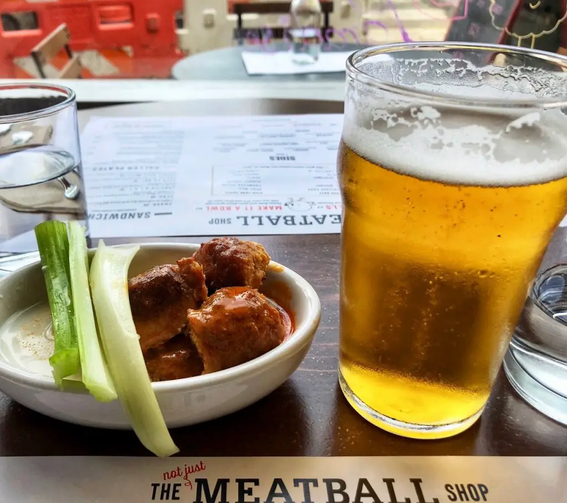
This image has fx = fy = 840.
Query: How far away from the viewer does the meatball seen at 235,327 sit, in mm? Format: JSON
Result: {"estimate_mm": 371}
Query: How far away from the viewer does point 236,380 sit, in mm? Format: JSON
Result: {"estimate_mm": 357}
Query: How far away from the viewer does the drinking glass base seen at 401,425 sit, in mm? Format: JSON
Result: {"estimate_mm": 378}
